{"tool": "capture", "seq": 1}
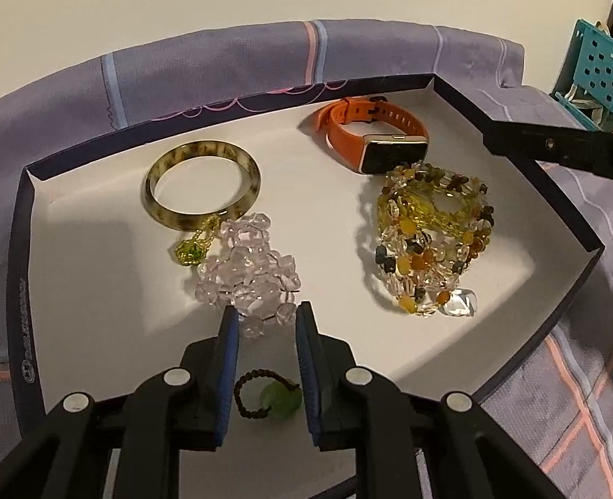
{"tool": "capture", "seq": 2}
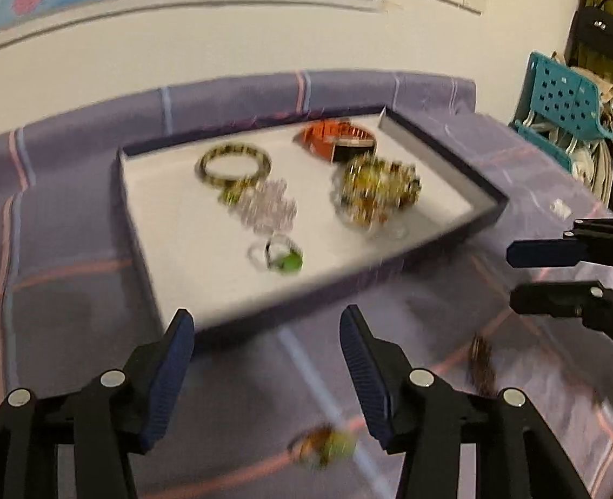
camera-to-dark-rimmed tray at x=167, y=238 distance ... 214 millimetres
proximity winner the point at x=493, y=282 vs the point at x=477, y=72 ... the point at x=493, y=282
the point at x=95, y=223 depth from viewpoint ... 213 millimetres
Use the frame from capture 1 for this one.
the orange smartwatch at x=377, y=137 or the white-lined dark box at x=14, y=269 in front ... the white-lined dark box
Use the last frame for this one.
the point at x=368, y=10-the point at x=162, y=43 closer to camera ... the point at x=162, y=43
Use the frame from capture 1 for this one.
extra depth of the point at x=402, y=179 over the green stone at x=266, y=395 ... 59 millimetres
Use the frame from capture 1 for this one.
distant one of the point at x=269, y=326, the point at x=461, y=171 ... the point at x=461, y=171
